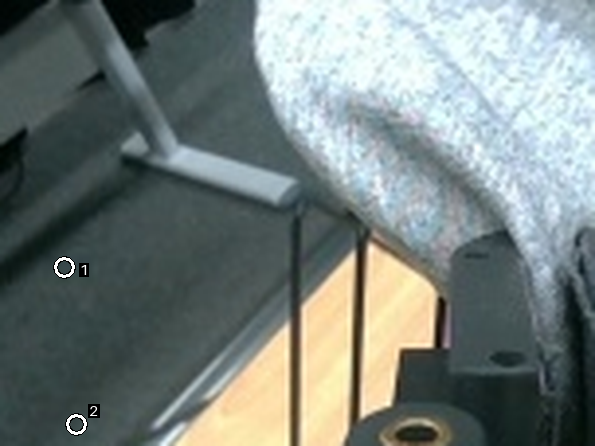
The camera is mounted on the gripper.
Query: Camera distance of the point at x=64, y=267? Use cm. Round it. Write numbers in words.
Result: One hundred seventy-eight centimetres
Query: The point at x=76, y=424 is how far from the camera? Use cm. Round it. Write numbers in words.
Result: One hundred forty-four centimetres
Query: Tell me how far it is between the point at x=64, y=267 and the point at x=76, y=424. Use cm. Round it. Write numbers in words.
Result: Forty-two centimetres
